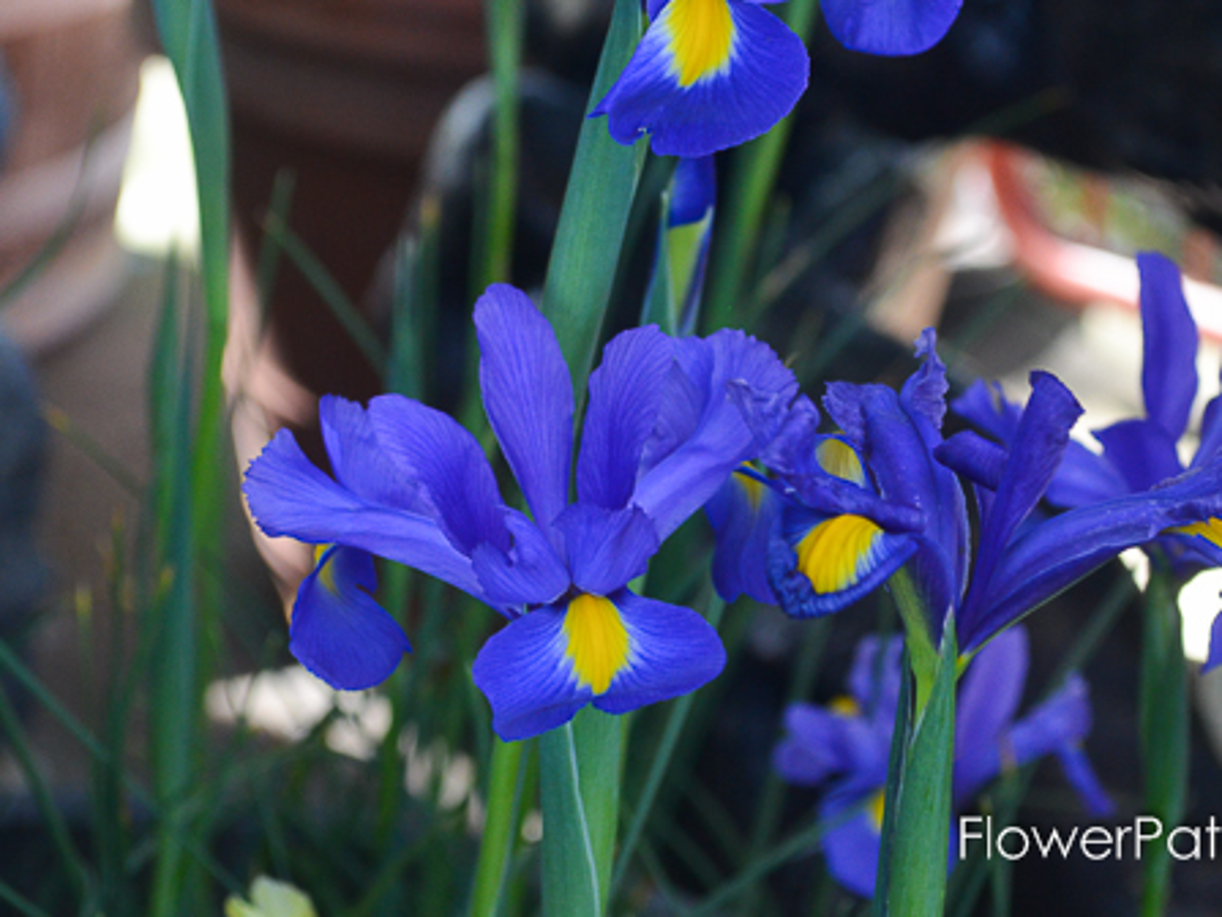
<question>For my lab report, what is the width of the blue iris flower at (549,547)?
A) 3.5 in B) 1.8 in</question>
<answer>A</answer>
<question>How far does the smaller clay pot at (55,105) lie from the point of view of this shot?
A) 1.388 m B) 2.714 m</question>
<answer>A</answer>
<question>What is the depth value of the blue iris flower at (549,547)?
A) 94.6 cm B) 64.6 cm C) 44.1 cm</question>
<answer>C</answer>
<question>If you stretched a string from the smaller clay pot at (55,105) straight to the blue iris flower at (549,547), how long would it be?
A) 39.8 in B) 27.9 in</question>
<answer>A</answer>
